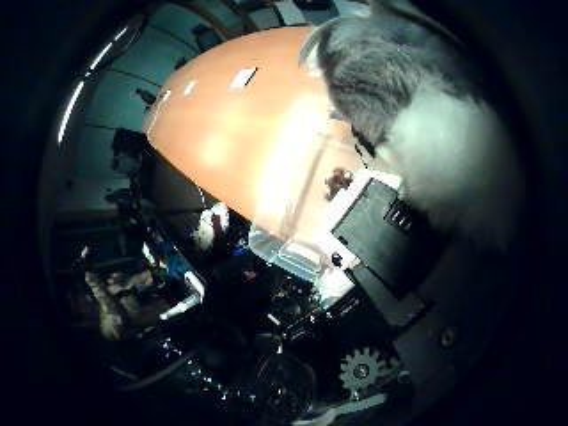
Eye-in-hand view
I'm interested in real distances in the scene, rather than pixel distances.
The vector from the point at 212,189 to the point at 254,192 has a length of 10.9 inches.
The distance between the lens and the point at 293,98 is 19.0 inches.
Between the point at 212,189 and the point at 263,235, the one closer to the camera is the point at 263,235.
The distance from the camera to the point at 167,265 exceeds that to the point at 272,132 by 5.8 inches.
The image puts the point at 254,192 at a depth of 22.3 inches.
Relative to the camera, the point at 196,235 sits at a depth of 50.8 inches.
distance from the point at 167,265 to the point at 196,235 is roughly 25.5 inches
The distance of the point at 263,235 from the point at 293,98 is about 23.2 inches.
